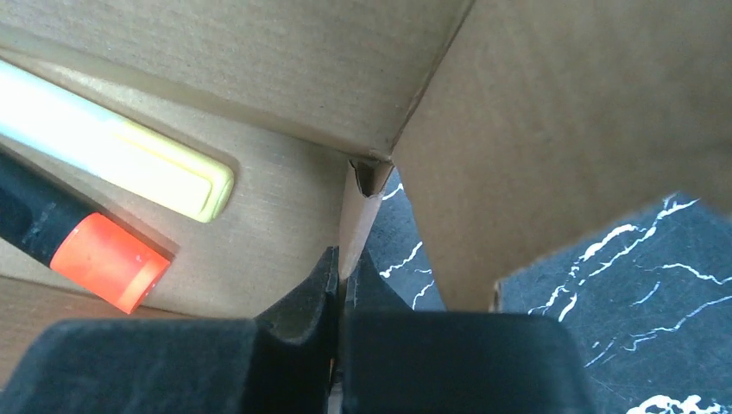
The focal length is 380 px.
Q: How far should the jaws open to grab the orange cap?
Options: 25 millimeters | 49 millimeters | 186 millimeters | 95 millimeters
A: 25 millimeters
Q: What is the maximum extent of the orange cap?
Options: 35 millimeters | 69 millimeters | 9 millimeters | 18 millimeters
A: 35 millimeters
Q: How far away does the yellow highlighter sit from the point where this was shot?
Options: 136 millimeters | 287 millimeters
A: 136 millimeters
